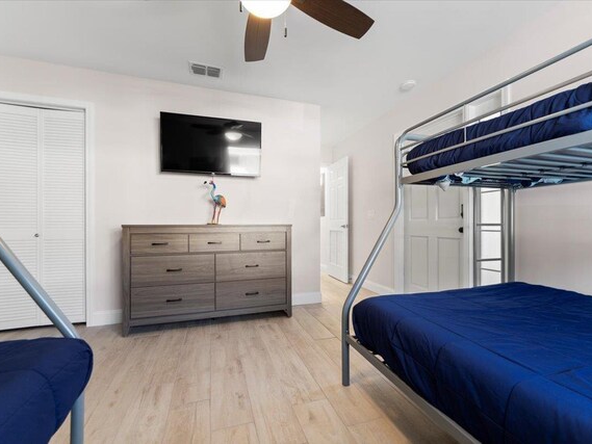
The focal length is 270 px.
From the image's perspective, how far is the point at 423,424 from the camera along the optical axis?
4.27 feet

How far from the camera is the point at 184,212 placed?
116 inches

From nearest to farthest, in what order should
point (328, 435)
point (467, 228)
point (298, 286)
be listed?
point (328, 435) < point (467, 228) < point (298, 286)

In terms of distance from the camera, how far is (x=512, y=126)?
1087 millimetres

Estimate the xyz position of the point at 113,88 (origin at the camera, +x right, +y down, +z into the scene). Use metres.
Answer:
(-1.82, -1.34, 2.79)

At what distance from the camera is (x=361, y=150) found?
4.13m

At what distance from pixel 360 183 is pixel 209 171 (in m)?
2.26

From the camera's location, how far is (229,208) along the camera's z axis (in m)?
3.07

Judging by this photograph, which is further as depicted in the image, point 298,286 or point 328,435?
point 298,286

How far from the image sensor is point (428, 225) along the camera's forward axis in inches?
120

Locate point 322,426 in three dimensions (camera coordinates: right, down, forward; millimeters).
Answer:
(129, 986, 1302)

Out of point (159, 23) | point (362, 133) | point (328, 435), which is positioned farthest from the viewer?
point (362, 133)

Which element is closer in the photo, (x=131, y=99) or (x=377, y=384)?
(x=377, y=384)

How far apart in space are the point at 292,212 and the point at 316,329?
54.5 inches

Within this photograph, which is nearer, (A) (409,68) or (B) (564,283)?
(B) (564,283)

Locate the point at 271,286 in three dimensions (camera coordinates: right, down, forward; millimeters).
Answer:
(-247, 658, 2780)

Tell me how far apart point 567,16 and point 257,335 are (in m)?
3.30

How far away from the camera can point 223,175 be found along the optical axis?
3026mm

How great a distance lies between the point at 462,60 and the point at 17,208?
4318 millimetres

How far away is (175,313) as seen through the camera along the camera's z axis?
2497mm

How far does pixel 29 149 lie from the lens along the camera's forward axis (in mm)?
2618

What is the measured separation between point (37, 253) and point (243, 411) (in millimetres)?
2543

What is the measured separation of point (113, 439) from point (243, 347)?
984 millimetres
